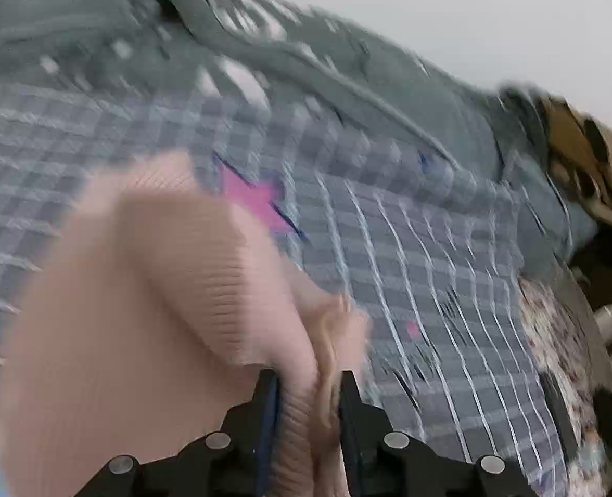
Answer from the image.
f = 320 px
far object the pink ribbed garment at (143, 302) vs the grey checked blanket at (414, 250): The grey checked blanket.
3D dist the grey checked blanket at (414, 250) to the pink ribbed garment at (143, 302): 31.7 centimeters.
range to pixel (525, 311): 44.9 centimeters.
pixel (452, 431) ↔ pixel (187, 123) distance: 41.7 centimeters.
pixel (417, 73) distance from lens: 50.8 centimeters.
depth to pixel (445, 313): 33.0 centimeters.
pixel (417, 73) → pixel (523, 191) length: 28.0 centimeters.
